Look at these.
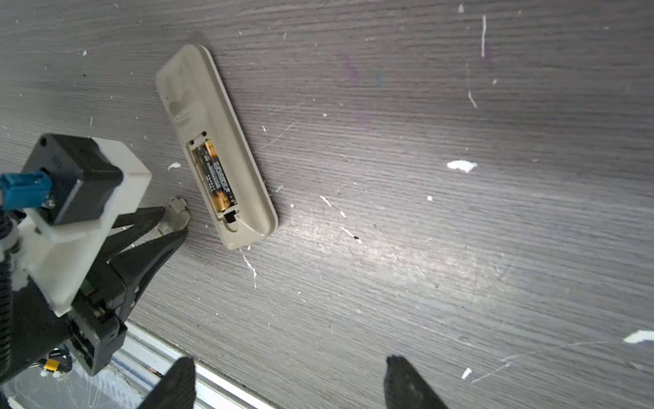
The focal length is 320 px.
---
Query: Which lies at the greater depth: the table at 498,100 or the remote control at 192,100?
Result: The remote control
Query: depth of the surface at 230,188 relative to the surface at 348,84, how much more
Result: Approximately 2.9 centimetres
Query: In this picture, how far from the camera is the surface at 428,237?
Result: Approximately 18.7 centimetres
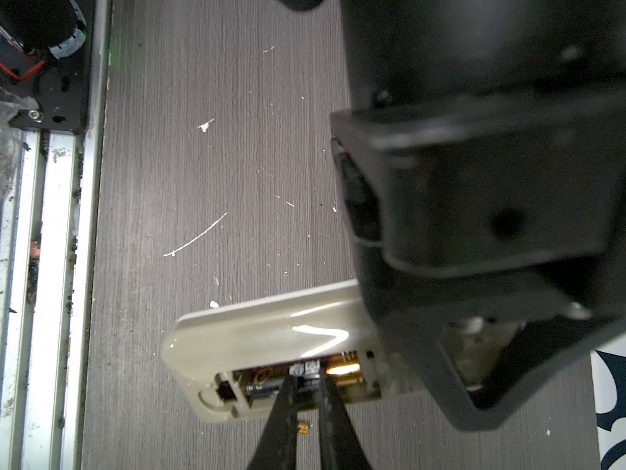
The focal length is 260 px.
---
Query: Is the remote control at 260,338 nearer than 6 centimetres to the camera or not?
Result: No
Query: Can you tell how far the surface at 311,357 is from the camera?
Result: Approximately 8.8 centimetres
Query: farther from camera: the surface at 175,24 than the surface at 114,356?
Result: Yes
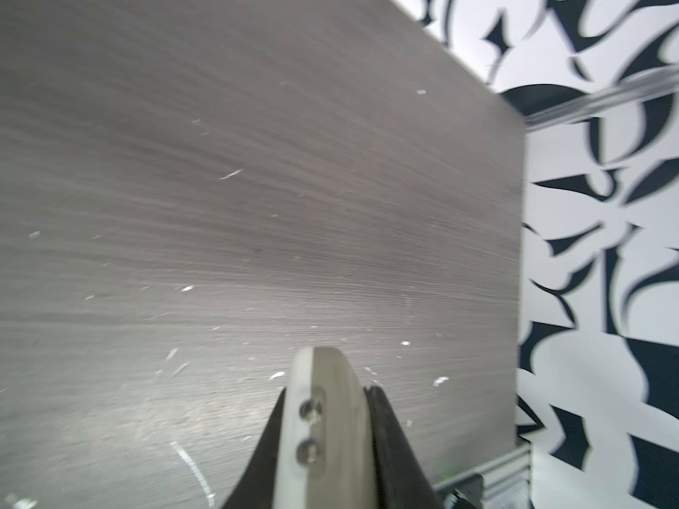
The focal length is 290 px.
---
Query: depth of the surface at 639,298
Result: Approximately 57.3 centimetres
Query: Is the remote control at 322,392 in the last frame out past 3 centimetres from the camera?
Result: Yes
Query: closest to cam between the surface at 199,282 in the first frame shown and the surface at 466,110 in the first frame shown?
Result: The surface at 466,110 in the first frame shown
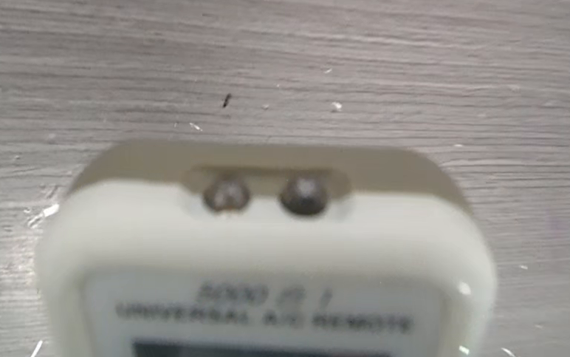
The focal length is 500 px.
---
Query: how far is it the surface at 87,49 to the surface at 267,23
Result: Approximately 6.9 centimetres
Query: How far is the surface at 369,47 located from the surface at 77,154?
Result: Approximately 12.5 centimetres
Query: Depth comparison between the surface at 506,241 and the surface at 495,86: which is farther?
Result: The surface at 506,241
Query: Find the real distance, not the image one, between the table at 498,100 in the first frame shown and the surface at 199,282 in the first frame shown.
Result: Approximately 25.3 centimetres
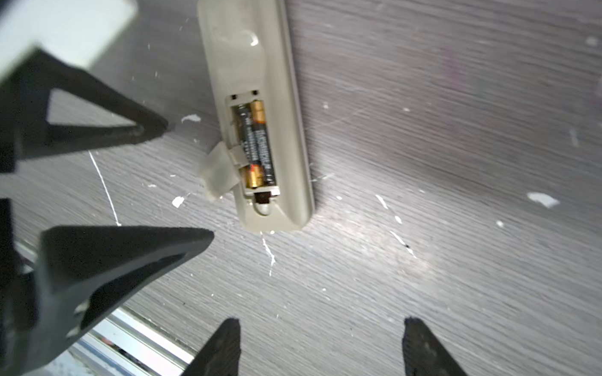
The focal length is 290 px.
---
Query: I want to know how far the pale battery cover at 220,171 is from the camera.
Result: Approximately 17.5 centimetres
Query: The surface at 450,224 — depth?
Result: Approximately 15.4 centimetres
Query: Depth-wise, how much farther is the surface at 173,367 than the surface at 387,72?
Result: Approximately 12.4 centimetres
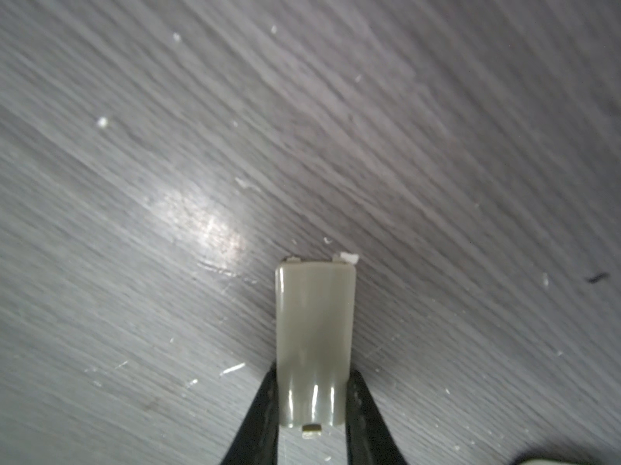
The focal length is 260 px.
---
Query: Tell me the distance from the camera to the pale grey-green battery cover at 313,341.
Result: Approximately 8.2 centimetres
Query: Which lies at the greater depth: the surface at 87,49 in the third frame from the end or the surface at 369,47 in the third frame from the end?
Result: The surface at 369,47 in the third frame from the end
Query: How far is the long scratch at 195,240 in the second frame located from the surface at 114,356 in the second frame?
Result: Approximately 13.2 centimetres
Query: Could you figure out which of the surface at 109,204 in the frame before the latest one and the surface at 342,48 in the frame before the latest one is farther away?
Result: The surface at 109,204 in the frame before the latest one
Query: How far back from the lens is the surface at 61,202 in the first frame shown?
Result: Approximately 13.8 centimetres
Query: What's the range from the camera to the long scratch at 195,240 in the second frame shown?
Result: Approximately 29.2 centimetres
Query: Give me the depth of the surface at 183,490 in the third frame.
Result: Approximately 27.2 centimetres
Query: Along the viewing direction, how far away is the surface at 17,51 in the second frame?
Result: Approximately 25.2 centimetres
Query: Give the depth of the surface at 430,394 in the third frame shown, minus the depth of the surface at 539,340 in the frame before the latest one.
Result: 33.1 centimetres
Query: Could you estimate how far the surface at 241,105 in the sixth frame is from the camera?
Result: Approximately 6.5 centimetres
